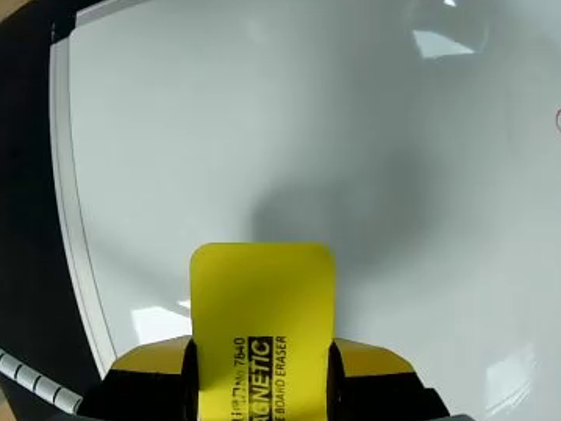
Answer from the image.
Does point 238,237 lie farther from the camera than the eraser at 260,357? Answer in JSON. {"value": true}
What depth would a depth sensor at the camera report for point 413,215 in centimetres? No need to be exact. Answer in JSON. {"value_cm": 18}
what depth is point 107,21 at
I need it in centimetres. No need to be exact. Answer in JSON. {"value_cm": 18}
